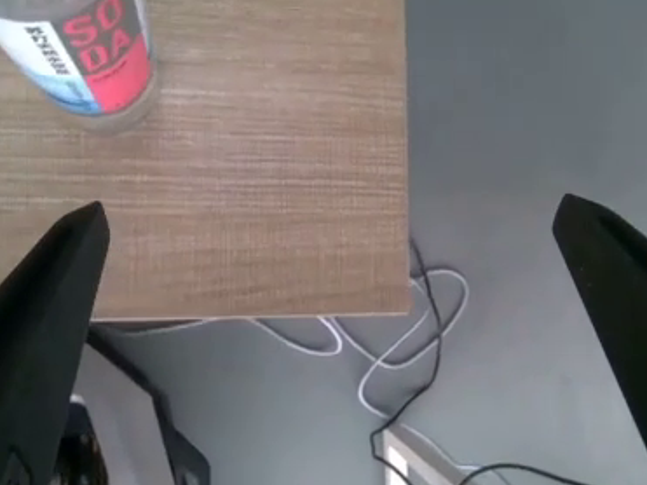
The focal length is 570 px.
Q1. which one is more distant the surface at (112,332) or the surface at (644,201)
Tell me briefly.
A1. The surface at (644,201) lies farther out.

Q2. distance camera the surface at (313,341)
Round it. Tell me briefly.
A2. Looks like 112 centimeters.

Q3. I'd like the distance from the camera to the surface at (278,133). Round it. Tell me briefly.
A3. Somewhere near 33 centimeters.

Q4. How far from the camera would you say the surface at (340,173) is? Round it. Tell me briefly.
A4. Somewhere near 34 centimeters.

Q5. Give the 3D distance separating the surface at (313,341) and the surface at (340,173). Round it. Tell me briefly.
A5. Close to 82 centimeters.

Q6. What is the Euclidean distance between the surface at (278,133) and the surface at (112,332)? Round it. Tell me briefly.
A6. I'd say 82 centimeters.

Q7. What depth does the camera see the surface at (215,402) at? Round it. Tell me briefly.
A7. The camera is 107 centimeters from the surface at (215,402).

